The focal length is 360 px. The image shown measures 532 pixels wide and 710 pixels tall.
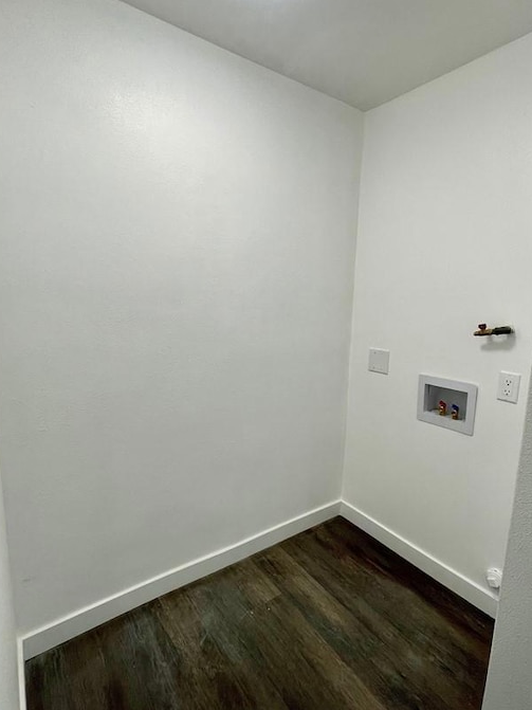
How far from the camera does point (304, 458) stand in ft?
6.93

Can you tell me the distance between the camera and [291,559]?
77.3 inches

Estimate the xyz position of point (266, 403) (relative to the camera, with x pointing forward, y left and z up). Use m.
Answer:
(1.89, 0.00, -0.26)

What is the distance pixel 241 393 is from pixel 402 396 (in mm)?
880

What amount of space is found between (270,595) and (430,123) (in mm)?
2393

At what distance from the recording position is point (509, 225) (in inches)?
59.4

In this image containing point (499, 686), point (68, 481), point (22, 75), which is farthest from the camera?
point (68, 481)

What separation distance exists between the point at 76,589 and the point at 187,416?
2.68 feet

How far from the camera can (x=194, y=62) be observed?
144cm

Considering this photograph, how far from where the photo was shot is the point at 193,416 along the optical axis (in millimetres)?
1658

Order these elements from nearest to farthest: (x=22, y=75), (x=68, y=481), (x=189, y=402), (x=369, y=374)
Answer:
(x=22, y=75) < (x=68, y=481) < (x=189, y=402) < (x=369, y=374)

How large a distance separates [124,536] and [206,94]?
193cm

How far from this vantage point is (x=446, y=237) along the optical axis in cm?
171

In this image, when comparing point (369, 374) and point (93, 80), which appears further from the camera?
point (369, 374)

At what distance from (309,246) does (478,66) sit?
1.02 m

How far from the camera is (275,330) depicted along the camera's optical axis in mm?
1865

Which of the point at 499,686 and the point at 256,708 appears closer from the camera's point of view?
the point at 499,686

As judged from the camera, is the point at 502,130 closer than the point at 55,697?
No

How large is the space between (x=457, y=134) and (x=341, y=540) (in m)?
2.19

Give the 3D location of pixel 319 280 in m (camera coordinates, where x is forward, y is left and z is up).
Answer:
(1.99, -0.30, 0.41)

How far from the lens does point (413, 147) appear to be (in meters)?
1.81

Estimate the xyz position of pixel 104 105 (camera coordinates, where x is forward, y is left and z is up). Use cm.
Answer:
(127, 59, 91)

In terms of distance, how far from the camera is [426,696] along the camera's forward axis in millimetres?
1328
